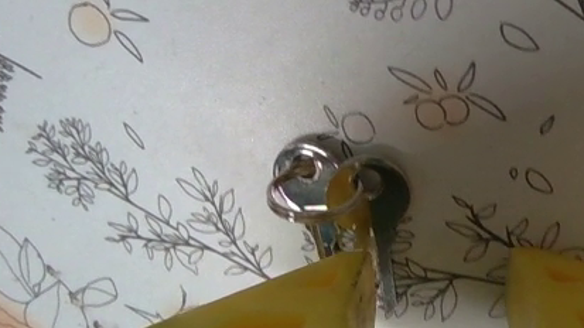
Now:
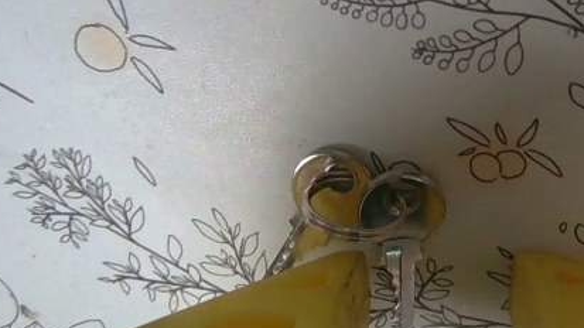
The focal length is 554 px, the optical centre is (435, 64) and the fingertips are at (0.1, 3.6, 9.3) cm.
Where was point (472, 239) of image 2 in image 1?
[427, 189]
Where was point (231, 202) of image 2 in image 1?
[207, 161]
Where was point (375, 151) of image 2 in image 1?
[328, 105]
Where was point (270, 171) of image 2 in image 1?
[238, 130]
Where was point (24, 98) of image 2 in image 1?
[34, 74]
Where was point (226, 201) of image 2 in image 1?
[204, 160]
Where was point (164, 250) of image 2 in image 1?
[156, 210]
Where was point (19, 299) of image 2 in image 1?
[44, 259]
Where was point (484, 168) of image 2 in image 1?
[429, 116]
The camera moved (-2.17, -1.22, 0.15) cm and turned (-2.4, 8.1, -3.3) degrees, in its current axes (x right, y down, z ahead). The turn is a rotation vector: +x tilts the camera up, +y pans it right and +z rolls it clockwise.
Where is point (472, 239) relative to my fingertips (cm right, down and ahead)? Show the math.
Match in image 1: (427, 189)
Lens distortion: small
With the camera's turn undone = (427, 189) rotated by (2.4, -8.1, 3.3) degrees = (342, 163)
Disparity in x = 342 - 472 = -130 px
Pixels from centre = 342 - 435 = -93 px
Depth = (focal length * move right - pixels from centre * move ahead) / disparity = (554 * (-2.17) - (-93) * 0.15) / (-130) = (-1202.18 - (-13.95)) / (-130) = -1188.23 / (-130) = 9.1 cm
Right of the camera = (x - centre x) * depth / focal length = (472 - 435) * 9.1 / 554 = 0.6 cm
Down from the camera = (y - centre y) * depth / focal length = (239 - 64) * 9.1 / 554 = 2.9 cm
From the fingertips = (right, down, depth) - fingertips = (0.6, 2.9, 9.1) - (0.1, 3.6, 9.3) = (0.5, -0.7, -0.2) cm
Would closing now pinch that exact spot? yes
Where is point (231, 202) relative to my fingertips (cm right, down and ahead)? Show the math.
Match in image 1: (207, 161)
Lens distortion: small
With the camera's turn undone = (207, 161) rotated by (2.4, -8.1, 3.3) degrees = (106, 127)
Disparity in x = 106 - 231 = -125 px
Pixels from centre = 106 - 435 = -329 px
Depth = (focal length * move right - pixels from centre * move ahead) / disparity = (554 * (-2.17) - (-329) * 0.15) / (-125) = (-1202.18 - (-49.35)) / (-125) = -1152.83 / (-125) = 9.2 cm
Right of the camera = (x - centre x) * depth / focal length = (231 - 435) * 9.2 / 554 = -3.4 cm
Down from the camera = (y - centre y) * depth / focal length = (202 - 64) * 9.2 / 554 = 2.3 cm
From the fingertips = (right, down, depth) - fingertips = (-3.4, 2.3, 9.2) - (0.1, 3.6, 9.3) = (-3.5, -1.3, -0.1) cm
Would closing now pinch that exact spot? maybe
